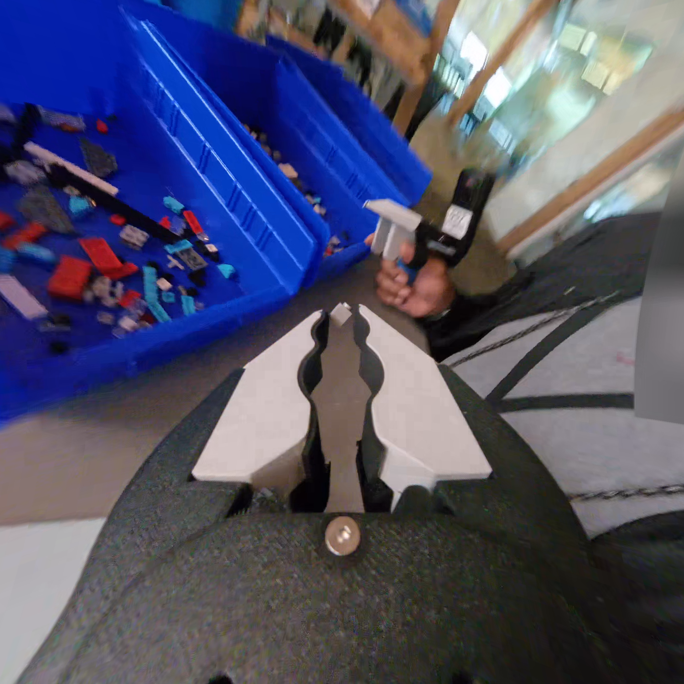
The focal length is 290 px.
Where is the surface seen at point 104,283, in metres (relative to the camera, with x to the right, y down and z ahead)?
(-0.182, -0.045, 0.219)

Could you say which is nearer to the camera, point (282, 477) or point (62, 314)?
point (282, 477)

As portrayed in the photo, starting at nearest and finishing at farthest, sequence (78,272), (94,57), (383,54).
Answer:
1. (78,272)
2. (94,57)
3. (383,54)

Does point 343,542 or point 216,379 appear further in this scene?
point 216,379

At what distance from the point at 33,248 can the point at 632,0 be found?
7.17 meters

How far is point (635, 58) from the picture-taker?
3657mm

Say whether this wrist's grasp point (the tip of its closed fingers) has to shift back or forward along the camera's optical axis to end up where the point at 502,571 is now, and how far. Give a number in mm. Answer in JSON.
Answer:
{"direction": "back", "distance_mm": 106}

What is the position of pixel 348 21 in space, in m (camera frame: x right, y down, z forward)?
(0.026, -1.204, 1.078)

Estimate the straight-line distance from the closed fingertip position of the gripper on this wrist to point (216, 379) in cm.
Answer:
14.6

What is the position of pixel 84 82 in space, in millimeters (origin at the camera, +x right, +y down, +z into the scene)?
(-242, -244, 271)

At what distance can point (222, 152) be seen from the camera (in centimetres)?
25.0

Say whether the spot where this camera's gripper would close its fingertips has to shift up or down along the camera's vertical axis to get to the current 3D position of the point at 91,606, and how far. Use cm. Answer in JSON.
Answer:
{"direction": "down", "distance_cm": 5.8}

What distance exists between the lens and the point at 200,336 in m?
0.21

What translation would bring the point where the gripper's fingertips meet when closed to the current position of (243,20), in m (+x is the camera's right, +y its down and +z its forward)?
(-0.672, -2.188, 1.813)

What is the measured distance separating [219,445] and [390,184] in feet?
1.41

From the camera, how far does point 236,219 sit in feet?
0.88

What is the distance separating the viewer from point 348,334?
364mm

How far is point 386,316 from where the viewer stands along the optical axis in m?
0.43

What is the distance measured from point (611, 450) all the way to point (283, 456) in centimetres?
36.2

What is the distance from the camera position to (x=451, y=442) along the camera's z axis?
7.1 cm

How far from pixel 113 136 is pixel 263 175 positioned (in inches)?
7.59

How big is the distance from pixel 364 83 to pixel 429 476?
279.6cm

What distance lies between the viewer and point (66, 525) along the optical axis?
0.15m

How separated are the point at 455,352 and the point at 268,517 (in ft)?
1.53

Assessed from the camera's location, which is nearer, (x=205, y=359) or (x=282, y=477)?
(x=282, y=477)

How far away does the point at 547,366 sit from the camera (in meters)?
0.36

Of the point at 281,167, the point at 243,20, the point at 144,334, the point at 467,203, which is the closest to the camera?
the point at 144,334
